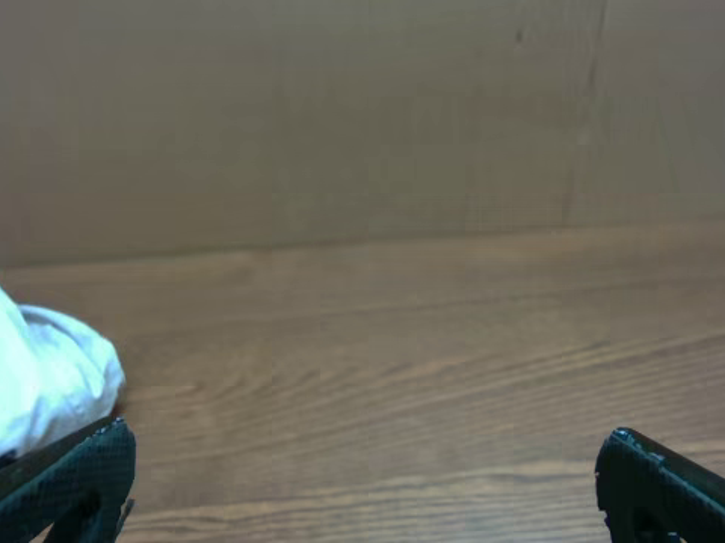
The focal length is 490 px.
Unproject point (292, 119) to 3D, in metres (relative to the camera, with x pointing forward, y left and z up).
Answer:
(0.566, 0.081, 0.175)

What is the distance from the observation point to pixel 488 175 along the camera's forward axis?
62.9 cm

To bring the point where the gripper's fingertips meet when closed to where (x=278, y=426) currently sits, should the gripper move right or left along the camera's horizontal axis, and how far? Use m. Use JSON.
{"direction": "left", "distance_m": 0.064}

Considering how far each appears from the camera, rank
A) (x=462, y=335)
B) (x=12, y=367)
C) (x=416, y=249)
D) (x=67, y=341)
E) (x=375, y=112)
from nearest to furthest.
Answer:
(x=12, y=367) → (x=67, y=341) → (x=462, y=335) → (x=375, y=112) → (x=416, y=249)

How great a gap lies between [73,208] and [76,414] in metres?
0.364

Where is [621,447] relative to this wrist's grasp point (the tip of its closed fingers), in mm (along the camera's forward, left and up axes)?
(-8, -46, 2)

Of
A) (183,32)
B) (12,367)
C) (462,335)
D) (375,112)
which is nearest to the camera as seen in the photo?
(12,367)

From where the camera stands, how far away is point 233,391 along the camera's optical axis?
0.405m

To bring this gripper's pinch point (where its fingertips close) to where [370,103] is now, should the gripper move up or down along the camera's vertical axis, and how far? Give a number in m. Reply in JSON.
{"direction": "up", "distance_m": 0.229}

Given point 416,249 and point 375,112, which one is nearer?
point 375,112

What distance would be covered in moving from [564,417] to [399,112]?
379mm

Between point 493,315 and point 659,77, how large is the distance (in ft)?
1.253

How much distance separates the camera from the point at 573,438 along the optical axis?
350mm

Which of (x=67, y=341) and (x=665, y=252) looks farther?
(x=665, y=252)

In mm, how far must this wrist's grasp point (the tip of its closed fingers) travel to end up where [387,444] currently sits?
272

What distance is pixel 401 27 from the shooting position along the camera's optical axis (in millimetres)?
532

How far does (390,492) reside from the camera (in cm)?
31.6

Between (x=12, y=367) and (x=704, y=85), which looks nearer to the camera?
(x=12, y=367)

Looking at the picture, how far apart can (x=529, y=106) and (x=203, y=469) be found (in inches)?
20.68

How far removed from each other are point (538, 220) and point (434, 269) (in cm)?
19.3

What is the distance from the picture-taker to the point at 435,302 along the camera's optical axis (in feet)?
1.702

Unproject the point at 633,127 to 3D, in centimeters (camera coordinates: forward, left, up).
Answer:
(62.1, -34.9, 18.6)

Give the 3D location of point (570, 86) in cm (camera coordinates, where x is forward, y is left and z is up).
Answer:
(58.6, -25.1, 22.4)

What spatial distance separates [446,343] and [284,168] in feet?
0.955

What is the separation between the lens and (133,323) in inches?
19.48

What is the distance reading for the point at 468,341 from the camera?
456 millimetres

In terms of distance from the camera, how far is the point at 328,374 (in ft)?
1.377
